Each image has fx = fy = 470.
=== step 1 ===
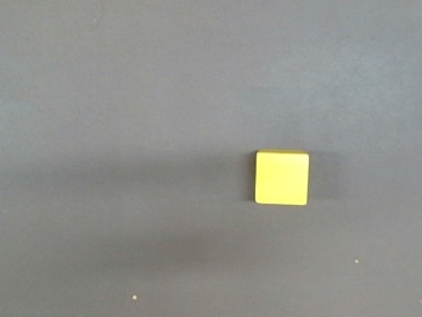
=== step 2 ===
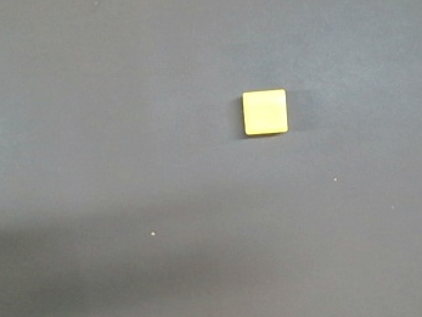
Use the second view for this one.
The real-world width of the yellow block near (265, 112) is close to 54 mm.
